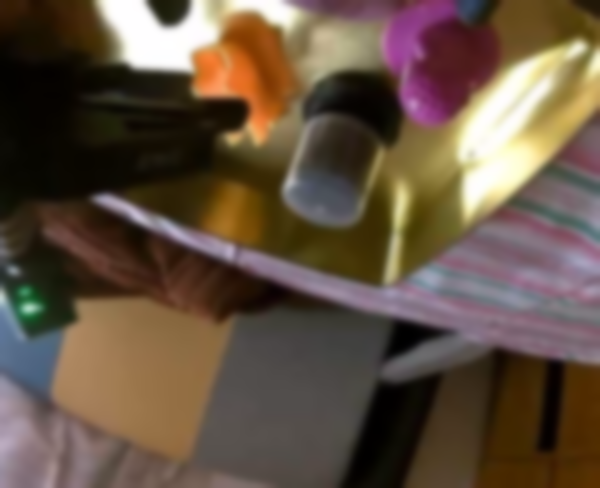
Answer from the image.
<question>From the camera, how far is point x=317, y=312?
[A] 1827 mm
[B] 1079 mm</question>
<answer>[B]</answer>
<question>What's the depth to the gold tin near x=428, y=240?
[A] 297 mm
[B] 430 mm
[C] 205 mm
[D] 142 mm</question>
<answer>[A]</answer>
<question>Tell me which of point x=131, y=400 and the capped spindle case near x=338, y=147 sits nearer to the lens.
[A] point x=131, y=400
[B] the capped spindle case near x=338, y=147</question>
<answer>[B]</answer>
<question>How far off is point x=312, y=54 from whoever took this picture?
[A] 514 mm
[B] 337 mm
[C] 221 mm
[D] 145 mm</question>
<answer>[C]</answer>
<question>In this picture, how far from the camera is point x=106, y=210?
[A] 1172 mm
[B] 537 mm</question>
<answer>[B]</answer>
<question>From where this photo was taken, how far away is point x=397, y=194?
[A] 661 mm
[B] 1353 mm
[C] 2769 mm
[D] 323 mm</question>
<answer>[D]</answer>
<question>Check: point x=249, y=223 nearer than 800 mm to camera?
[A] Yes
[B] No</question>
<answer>[A]</answer>
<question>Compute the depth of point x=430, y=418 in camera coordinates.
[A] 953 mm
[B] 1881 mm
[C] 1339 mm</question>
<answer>[C]</answer>
